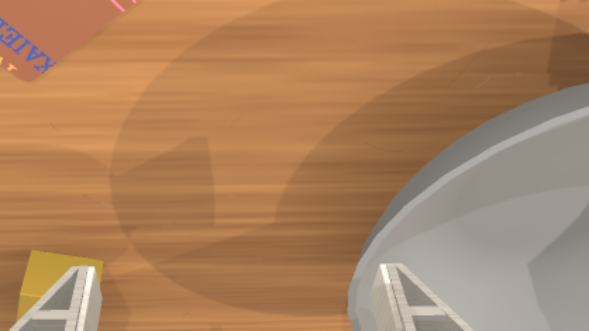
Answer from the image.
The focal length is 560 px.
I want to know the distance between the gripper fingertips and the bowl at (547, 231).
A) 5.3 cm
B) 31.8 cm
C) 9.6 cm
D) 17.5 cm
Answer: D)
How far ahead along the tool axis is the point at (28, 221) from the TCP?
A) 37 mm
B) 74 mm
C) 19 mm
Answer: B)
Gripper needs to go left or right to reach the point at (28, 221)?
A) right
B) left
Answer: B)
